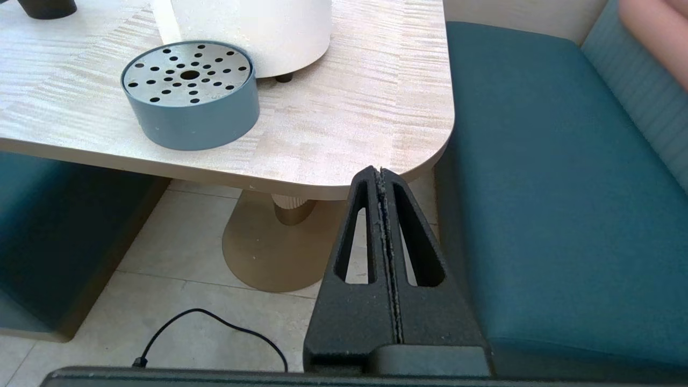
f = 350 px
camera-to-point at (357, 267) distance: 109.0 cm
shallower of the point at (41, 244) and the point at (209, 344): The point at (41, 244)
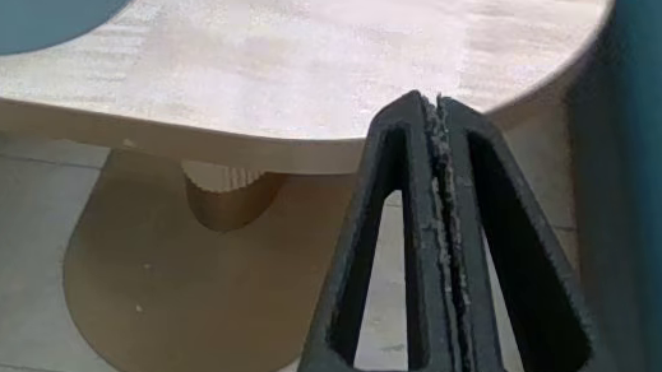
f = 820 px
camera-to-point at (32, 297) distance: 108.6 cm
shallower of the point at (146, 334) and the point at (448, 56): The point at (448, 56)
